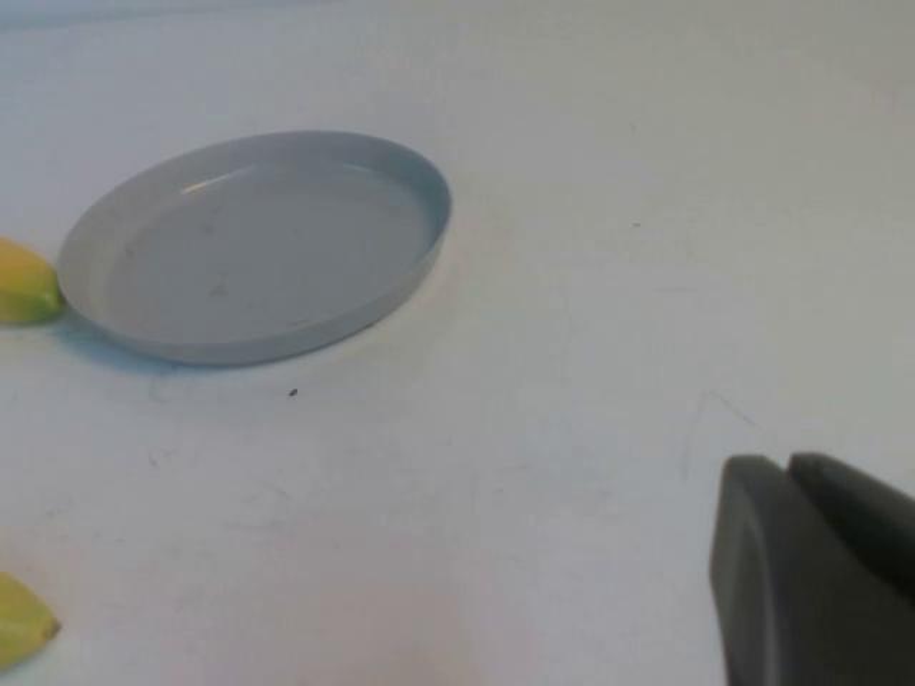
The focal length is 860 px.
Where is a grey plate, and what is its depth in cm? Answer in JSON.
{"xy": [259, 243], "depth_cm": 43.7}
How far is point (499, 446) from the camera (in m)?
0.320
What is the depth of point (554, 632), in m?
0.260
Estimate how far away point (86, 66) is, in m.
0.652
